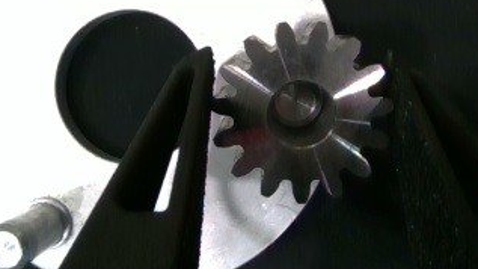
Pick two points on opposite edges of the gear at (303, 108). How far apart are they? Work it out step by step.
Real span ≈ 4.1 cm
Opposite edges: (303, 41), (303, 201)
Span in the image = 201 − 41 = 160 px
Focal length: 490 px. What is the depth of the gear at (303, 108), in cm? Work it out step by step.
Distance from the camera = focal length × real span / span in the image = 490 × 4.1 / 160 = 12.6 cm
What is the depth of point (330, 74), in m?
0.120
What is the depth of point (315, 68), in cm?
12.0
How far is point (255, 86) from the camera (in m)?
0.121
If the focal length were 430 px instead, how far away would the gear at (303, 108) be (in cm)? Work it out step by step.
Distance from the camera = focal length × real span / span in the image = 430 × 4.1 / 160 = 11.0 cm
